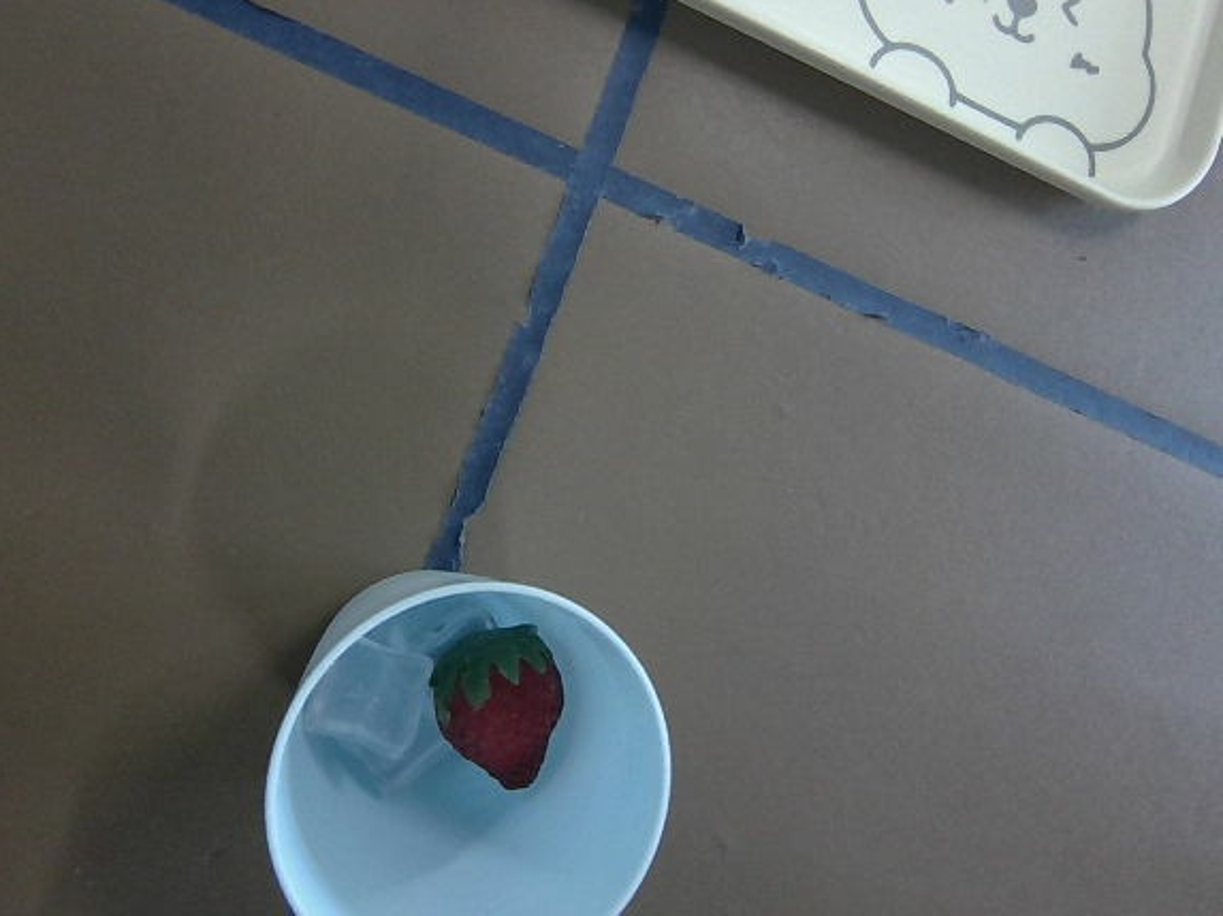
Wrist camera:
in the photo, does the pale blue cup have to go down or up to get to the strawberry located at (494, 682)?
Up.

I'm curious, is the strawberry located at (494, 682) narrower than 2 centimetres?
No.

